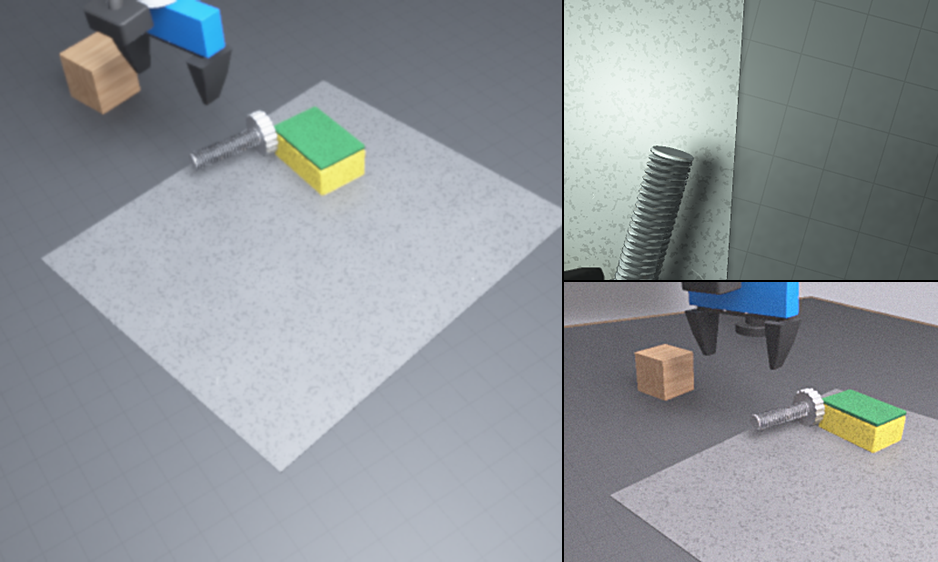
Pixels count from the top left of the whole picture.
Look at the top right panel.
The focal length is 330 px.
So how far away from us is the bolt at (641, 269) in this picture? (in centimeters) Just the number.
15
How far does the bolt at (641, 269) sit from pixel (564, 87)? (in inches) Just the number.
4
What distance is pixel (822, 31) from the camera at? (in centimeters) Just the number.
17
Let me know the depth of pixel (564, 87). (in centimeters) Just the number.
18
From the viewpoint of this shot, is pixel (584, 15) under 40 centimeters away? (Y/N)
Y.
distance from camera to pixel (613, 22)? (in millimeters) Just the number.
178
